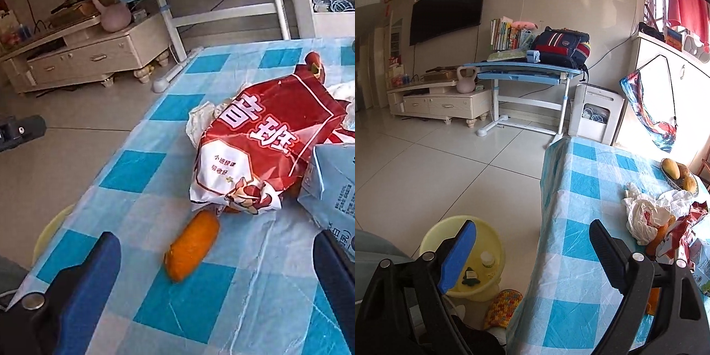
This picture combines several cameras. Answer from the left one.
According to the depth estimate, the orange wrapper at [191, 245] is 8 in from the camera.
